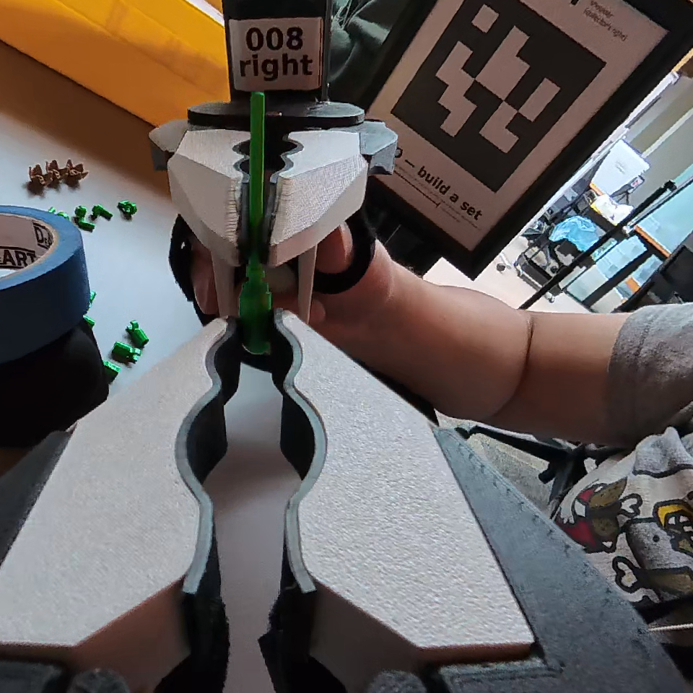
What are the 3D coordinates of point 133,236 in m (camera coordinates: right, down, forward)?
(-0.142, -0.072, 0.365)

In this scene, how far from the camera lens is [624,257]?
511.2 centimetres

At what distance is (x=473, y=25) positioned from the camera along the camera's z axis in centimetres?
63.5

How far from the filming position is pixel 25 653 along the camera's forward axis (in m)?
0.06

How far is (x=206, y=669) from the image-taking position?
0.20 metres

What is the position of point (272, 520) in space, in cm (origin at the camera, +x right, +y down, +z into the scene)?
(-3.9, 8.5, 27.6)

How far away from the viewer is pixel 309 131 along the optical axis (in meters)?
0.21

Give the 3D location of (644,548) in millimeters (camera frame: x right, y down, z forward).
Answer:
(154, 109, 336)

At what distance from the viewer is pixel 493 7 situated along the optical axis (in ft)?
2.05

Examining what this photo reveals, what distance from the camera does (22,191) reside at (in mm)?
320

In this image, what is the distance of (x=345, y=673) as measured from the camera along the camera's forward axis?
7.4cm

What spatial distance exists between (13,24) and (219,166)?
0.39 m

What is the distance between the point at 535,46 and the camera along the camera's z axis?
628 mm
